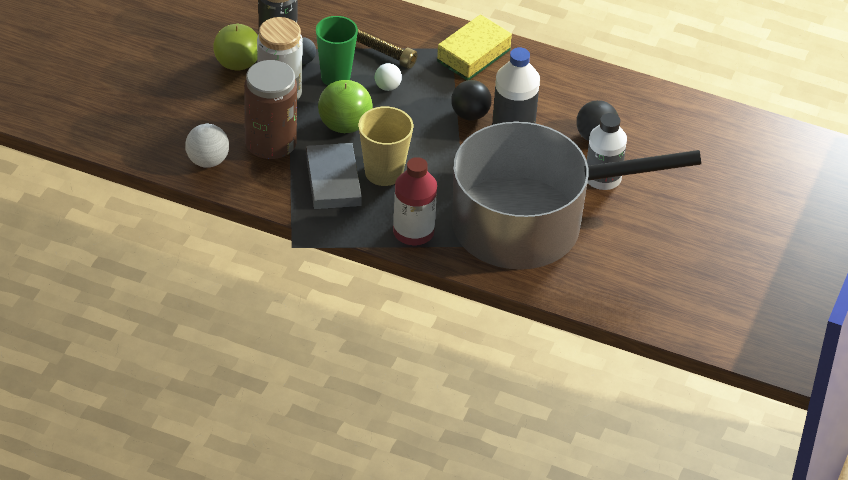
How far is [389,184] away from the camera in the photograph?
3976 millimetres

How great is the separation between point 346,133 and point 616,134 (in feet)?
1.41

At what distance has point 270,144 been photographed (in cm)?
397.7

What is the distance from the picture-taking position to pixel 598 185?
398.7 cm

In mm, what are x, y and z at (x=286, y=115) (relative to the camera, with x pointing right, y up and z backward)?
(-208, 188, -3945)

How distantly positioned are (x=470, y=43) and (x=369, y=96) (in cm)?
22.1

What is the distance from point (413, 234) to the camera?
12.717 ft

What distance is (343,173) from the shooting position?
3963 mm

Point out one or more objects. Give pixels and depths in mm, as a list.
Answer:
- bottle (415,204): 3830 mm
- ball (388,77): 4094 mm

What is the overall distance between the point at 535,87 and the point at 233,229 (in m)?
1.08

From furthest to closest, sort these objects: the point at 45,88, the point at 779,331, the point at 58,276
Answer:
the point at 58,276 → the point at 45,88 → the point at 779,331

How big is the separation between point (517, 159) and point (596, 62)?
305 millimetres

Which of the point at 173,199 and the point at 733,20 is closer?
the point at 173,199

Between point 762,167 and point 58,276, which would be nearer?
point 762,167

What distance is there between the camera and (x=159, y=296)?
4768mm

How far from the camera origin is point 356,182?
3.95 metres

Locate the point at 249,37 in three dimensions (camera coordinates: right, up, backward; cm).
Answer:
(-27.5, 31.9, -410.3)

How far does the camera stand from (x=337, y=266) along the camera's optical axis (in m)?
4.84
